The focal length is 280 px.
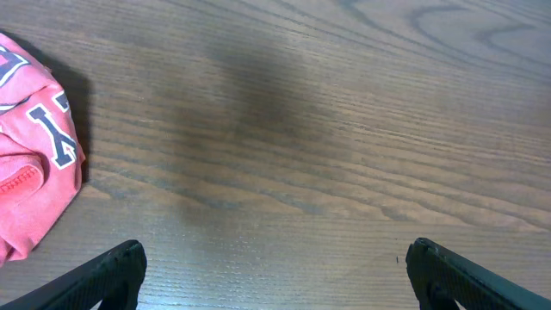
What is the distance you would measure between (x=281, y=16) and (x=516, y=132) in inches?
12.37

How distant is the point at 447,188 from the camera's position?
29.6 centimetres

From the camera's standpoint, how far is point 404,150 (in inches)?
11.62

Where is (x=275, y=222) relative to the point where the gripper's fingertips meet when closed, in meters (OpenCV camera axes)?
(-0.001, 0.026, 0.151)

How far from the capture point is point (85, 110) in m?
0.233

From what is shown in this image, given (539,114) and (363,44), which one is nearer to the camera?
(363,44)

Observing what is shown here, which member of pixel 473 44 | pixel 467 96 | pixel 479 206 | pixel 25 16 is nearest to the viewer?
pixel 25 16

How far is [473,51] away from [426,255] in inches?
14.95

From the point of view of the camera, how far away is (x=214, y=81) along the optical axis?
266 mm

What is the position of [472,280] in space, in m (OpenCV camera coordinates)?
(0.048, 0.031, 0.068)

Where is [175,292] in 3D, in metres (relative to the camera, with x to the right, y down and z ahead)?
(-0.080, 0.106, 0.215)

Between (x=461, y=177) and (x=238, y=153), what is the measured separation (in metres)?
0.242

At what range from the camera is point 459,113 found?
0.326 meters

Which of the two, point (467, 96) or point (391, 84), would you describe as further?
point (467, 96)

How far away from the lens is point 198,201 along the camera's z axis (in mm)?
236

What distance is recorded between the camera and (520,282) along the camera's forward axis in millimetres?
287

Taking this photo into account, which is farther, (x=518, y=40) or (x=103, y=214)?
(x=518, y=40)

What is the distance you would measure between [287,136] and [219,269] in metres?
0.132

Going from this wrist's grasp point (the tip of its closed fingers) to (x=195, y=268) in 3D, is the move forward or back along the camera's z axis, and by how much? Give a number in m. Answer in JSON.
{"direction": "forward", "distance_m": 0.128}

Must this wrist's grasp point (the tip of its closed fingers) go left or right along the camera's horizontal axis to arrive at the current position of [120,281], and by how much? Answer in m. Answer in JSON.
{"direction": "left", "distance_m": 0.045}

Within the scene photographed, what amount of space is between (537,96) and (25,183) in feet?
1.788

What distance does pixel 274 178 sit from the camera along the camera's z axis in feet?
0.839

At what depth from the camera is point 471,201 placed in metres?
0.299

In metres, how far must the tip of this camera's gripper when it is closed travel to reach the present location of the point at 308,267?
0.163

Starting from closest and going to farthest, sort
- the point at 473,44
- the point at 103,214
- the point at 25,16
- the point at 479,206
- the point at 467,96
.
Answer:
the point at 103,214
the point at 25,16
the point at 479,206
the point at 467,96
the point at 473,44

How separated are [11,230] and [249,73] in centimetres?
21.7

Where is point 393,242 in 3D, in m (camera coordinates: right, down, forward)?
(0.111, 0.084, 0.267)
